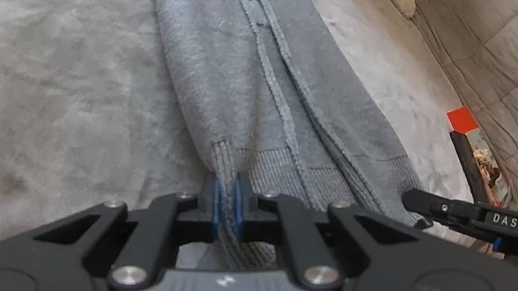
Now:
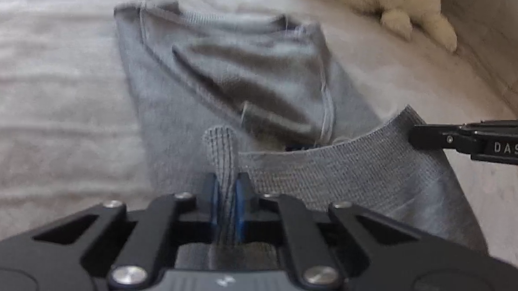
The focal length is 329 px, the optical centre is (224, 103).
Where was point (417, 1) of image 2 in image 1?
out of view
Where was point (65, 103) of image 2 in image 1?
out of view
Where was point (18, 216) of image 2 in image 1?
out of view
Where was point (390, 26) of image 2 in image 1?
out of view
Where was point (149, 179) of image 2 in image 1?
out of view
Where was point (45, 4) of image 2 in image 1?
out of view
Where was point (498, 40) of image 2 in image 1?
[453, 21]
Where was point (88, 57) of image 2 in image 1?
out of view
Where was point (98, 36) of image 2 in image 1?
out of view
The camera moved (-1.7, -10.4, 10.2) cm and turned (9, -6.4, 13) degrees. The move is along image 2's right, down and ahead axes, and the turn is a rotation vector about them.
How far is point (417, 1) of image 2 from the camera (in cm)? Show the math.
Match in image 1: out of view, so can't triangulate
Depth by eye ≈ 62.7 cm
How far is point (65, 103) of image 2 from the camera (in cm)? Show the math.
Match in image 1: out of view, so can't triangulate
Depth by eye ≈ 23.3 cm
